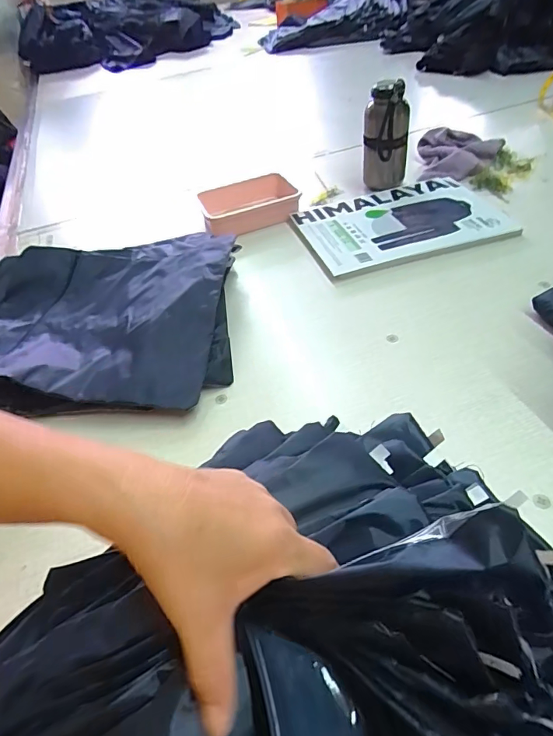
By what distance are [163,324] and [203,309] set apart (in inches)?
1.99

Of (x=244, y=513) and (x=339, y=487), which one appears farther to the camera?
(x=339, y=487)

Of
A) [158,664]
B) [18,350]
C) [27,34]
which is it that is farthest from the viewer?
[27,34]

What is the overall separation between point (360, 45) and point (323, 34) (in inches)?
7.00

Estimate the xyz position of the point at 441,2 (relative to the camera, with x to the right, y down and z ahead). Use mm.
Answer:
(633, -1404, 1719)

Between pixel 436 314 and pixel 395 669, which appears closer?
pixel 395 669

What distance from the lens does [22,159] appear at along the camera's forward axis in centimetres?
124.2

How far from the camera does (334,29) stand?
208.9 cm

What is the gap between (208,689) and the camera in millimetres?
209

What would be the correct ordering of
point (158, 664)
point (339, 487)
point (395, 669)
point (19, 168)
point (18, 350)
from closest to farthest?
point (395, 669)
point (158, 664)
point (339, 487)
point (18, 350)
point (19, 168)

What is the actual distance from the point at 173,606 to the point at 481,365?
16.24 inches

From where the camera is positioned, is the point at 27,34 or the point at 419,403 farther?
the point at 27,34

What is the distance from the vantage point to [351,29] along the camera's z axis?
2104 mm

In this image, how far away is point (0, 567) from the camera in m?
0.400

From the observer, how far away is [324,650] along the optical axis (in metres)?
0.230

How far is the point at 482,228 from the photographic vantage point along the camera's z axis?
68.8 cm

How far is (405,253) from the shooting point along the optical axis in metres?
0.668

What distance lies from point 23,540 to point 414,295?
1.701ft

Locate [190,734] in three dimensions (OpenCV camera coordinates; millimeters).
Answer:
(-40, 172, 211)

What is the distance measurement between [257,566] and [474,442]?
28.9cm

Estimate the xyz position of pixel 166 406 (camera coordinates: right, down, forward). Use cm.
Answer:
(-11.6, 4.0, 47.6)

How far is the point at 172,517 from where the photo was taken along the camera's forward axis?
212mm

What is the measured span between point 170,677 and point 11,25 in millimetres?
2564
